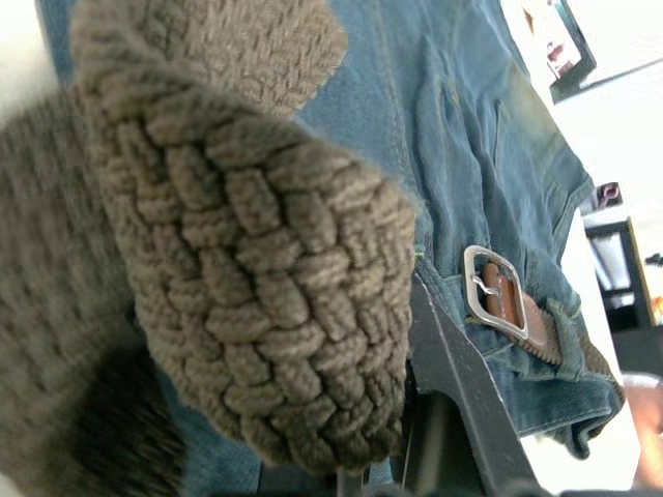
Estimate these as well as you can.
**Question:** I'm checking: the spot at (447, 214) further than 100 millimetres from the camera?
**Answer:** Yes

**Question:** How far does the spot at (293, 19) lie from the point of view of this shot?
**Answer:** 84 millimetres

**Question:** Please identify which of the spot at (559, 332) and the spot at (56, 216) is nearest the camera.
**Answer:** The spot at (56, 216)

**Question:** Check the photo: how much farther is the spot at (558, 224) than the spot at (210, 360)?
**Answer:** 321 millimetres

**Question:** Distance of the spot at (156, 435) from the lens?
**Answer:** 78 millimetres

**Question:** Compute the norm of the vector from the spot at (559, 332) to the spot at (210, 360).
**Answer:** 240 millimetres

